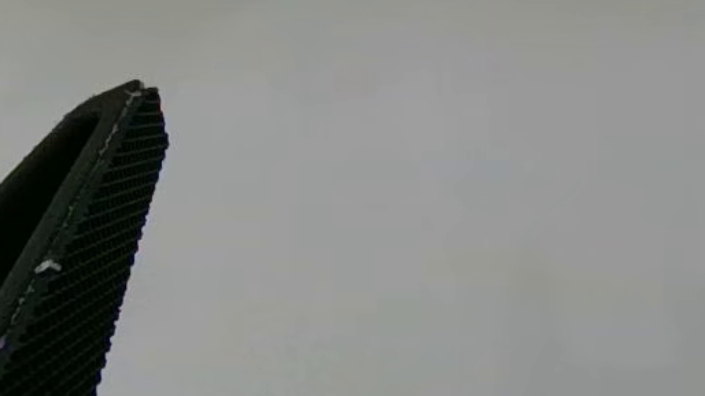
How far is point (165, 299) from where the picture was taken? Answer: I'd say 33.4 cm.
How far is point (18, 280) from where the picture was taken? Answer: I'd say 8.4 cm.
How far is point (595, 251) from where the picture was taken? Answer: I'd say 35.8 cm.
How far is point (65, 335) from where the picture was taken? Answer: I'd say 8.7 cm.
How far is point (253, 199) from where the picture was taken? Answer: I'd say 38.1 cm.
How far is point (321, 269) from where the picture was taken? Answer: I'd say 35.0 cm.
